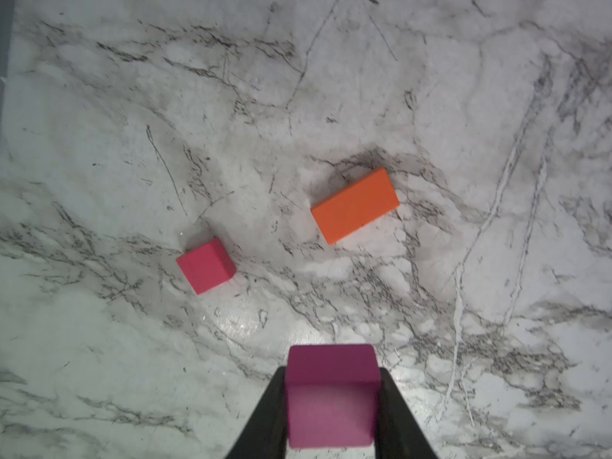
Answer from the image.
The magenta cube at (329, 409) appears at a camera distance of 81 millimeters.
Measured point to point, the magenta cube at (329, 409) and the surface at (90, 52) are 239 millimeters apart.
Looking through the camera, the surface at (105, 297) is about 222 millimeters away.
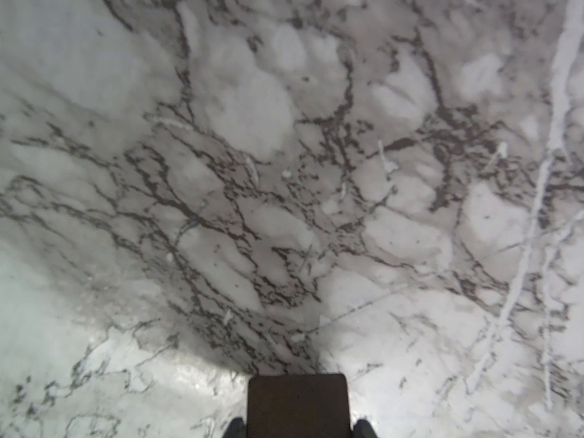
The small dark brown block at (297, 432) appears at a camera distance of 87 millimeters.
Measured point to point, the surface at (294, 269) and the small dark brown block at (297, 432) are 44 millimeters apart.
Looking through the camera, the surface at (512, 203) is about 110 millimeters away.
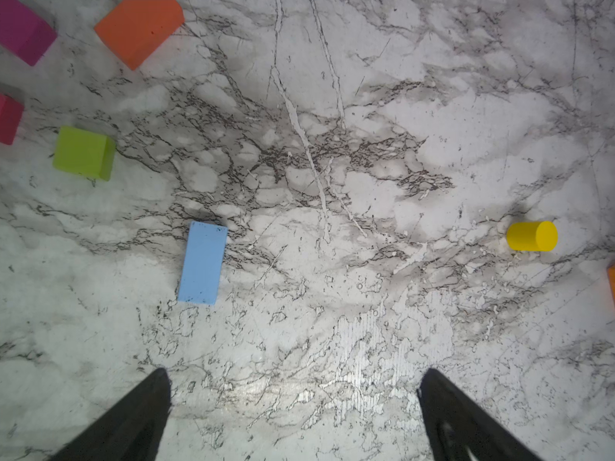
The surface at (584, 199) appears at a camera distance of 342 millimeters.
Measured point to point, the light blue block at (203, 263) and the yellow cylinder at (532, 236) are 326 millimeters apart.
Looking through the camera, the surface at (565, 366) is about 328 millimeters away.
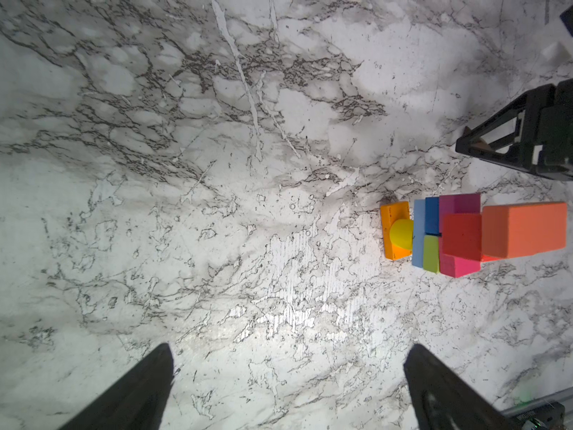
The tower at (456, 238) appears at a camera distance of 173 millimeters.
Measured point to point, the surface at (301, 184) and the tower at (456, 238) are 136 millimeters apart.
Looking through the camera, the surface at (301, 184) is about 242 millimeters away.
